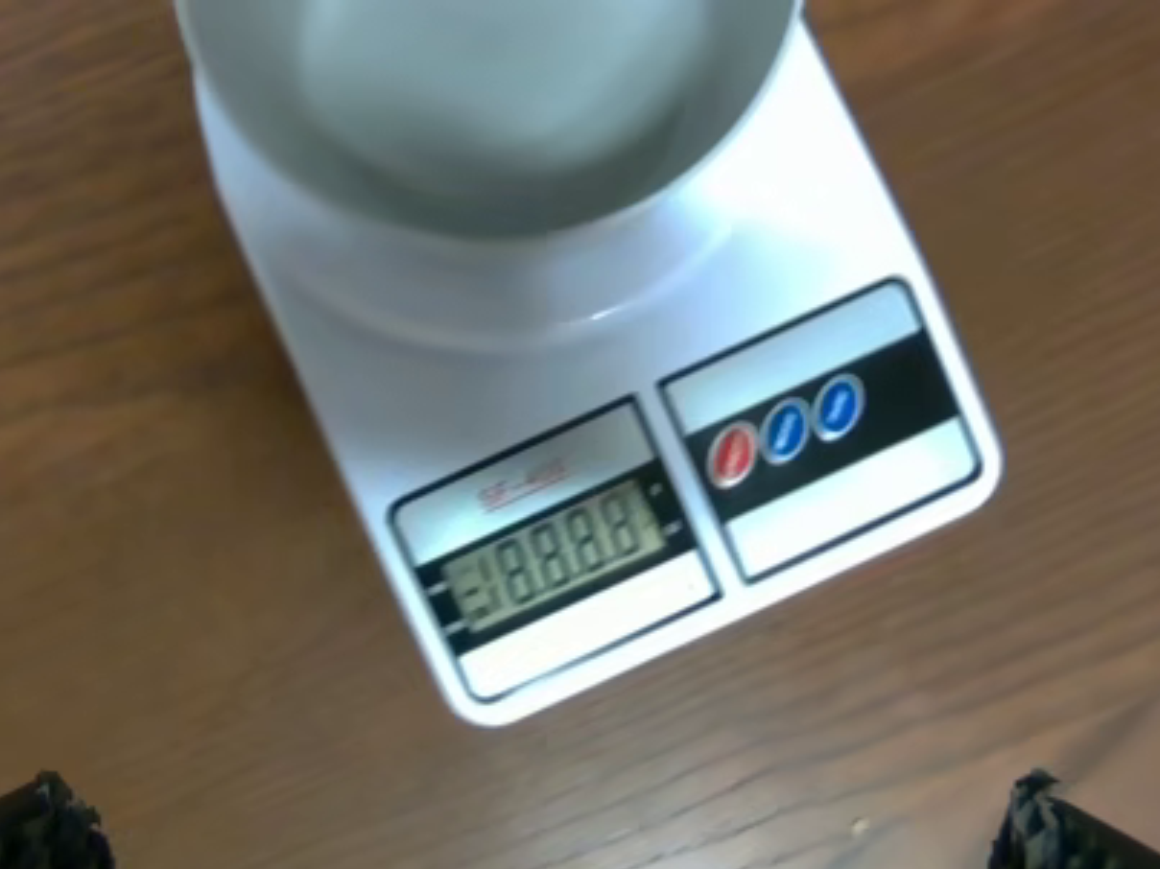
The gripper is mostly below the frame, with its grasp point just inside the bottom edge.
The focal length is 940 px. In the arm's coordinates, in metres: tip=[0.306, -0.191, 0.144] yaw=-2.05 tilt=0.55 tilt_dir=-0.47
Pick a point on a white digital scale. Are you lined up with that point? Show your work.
White digital scale: pixel (651, 418)
Spot straight below the gripper: (551, 709)
Offset right in the image ≈ 0.024 m
Offset up in the image ≈ 0.071 m
Image right, in the arm's axes = (cos(yaw), sin(yaw)) = (cos(-2.05), sin(-2.05)) = (-0.461, -0.887)
Image up, in the arm's axes = (-sin(yaw), cos(yaw)) = (0.887, -0.461)
Move = offset right * image right + offset up * image up = 0.024 * (-0.461, -0.887) + 0.071 * (0.887, -0.461) = (0.052, -0.054) m
Target = tip + move = (0.306, -0.191) + (0.052, -0.054) = (0.358, -0.245) m
Distance to move = sqrt(0.052^2 + (-0.054)^2) = 0.075 m
Lined up (within 0.02 m)? 0.075 >= 0.02, so no
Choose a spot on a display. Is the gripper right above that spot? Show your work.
Display: pixel (568, 548)
Spot straight below the gripper: (551, 709)
Offset right in the image ≈ 0.003 m
Offset up in the image ≈ 0.039 m
Image right, in the arm's axes = (cos(yaw), sin(yaw)) = (cos(-2.05), sin(-2.05)) = (-0.461, -0.887)
Image up, in the arm's axes = (-sin(yaw), cos(yaw)) = (0.887, -0.461)
Move = offset right * image right + offset up * image up = 0.003 * (-0.461, -0.887) + 0.039 * (0.887, -0.461) = (0.033, -0.021) m
Target = tip + move = (0.306, -0.191) + (0.033, -0.021) = (0.339, -0.212) m
Distance to move = sqrt(0.033^2 + (-0.021)^2) = 0.039 m
Lined up (within 0.02 m)? 0.039 >= 0.02, so no
